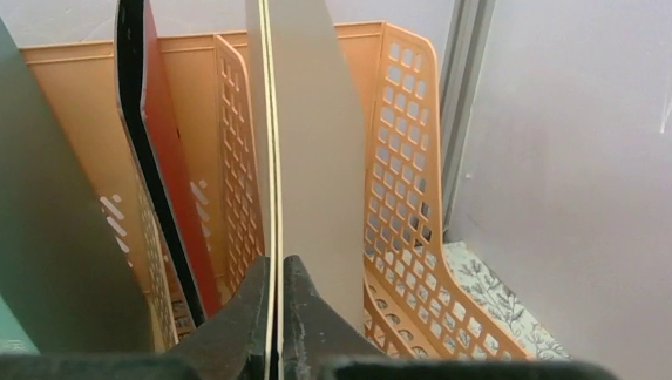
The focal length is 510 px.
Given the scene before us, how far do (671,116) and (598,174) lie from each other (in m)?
0.078

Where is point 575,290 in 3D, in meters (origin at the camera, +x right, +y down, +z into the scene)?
(0.222, 0.095, 0.499)

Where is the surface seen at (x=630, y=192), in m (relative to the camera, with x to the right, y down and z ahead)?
(0.234, 0.003, 0.433)

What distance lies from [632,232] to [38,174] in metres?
0.445

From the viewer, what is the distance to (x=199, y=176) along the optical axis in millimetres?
467

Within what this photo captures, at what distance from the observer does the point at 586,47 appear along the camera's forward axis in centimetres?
45.4

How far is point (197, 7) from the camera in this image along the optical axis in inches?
18.43

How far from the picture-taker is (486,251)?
0.623 metres

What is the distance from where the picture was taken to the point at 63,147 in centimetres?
37.5

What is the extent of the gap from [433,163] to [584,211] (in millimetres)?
146

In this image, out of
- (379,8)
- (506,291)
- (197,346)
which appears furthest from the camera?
(506,291)

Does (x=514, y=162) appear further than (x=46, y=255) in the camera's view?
Yes

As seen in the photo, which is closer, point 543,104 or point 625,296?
point 625,296

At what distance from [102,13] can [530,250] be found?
1.575 ft

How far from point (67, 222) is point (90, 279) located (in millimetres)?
42

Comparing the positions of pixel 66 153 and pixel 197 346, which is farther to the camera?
pixel 66 153

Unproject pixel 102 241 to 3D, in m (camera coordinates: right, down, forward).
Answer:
(-0.192, 0.042, 0.396)

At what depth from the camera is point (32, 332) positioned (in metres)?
0.206

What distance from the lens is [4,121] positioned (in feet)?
0.846

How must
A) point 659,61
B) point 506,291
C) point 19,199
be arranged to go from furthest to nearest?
point 506,291, point 659,61, point 19,199

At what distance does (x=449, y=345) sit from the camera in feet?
1.434

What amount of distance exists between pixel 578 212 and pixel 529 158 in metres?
0.077

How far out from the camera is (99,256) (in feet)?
1.202
